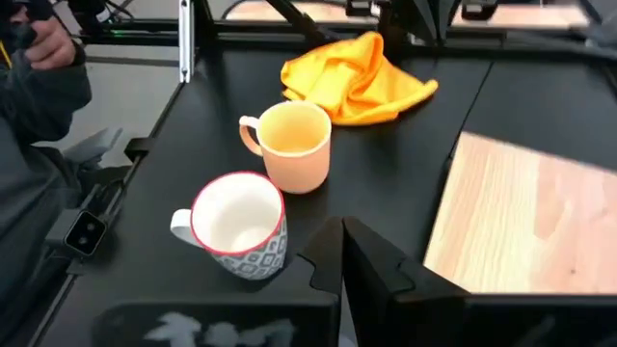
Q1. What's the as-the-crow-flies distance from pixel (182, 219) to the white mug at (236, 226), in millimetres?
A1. It's about 54mm.

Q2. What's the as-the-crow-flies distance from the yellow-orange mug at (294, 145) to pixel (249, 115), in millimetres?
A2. It's about 133mm.

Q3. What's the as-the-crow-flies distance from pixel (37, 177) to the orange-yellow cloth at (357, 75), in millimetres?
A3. It's about 657mm.

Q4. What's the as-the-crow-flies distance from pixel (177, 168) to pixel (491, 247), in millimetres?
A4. It's about 403mm.

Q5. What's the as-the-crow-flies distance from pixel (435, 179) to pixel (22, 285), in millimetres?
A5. It's about 693mm.

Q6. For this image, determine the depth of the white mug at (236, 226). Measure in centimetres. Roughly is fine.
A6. Depth: 28cm.

